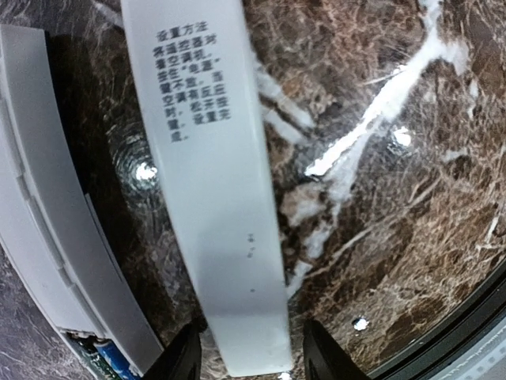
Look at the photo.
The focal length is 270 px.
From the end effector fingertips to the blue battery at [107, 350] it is 0.053 m.
